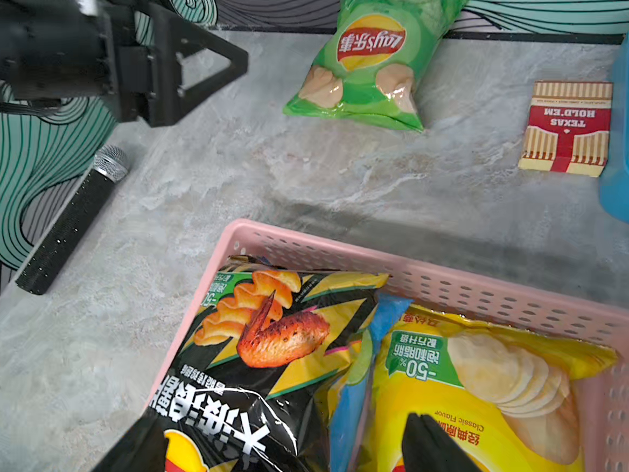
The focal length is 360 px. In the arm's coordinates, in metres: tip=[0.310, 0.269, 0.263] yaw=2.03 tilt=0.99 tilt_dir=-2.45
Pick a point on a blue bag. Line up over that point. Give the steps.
Blue bag: at (347, 414)
Going straight down, the gripper lands at: (374, 438)
Gap right in the image ≈ -0.016 m
Gap up in the image ≈ 0.015 m
Image right, in the arm's axes = (cos(yaw), sin(yaw)) = (cos(2.03), sin(2.03)) = (-0.443, 0.896)
Image up, in the arm's axes = (-sin(yaw), cos(yaw)) = (-0.896, -0.443)
Move = gap right * image right + gap up * image up = -0.016 * (-0.443, 0.896) + 0.015 * (-0.896, -0.443) = (-0.006, -0.021) m
Target = tip + move = (0.310, 0.269) + (-0.006, -0.021) = (0.304, 0.248) m
Distance to move = sqrt((-0.006)^2 + (-0.021)^2) = 0.022 m
Lined up before moving (within 0.02 m)? 0.022 >= 0.02, so no
